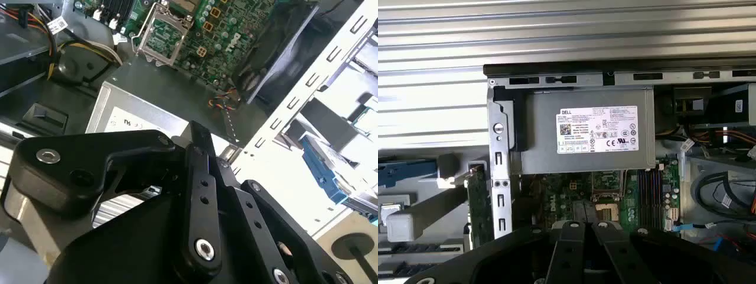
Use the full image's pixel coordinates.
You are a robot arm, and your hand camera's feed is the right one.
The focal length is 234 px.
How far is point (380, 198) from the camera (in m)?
0.365
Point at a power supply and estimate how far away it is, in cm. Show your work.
Location: (585, 131)
Edge pixels: (527, 132), (653, 126)
Size in pixels = sqrt((653 - 527)^2 + (132 - 126)^2) = 126 px
True size ≈ 12.1 cm
Distance = focal length * true size / size in pixels = 234 * 12.1 / 126 = 22.5 cm
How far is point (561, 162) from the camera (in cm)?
22.3
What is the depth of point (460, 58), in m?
0.371
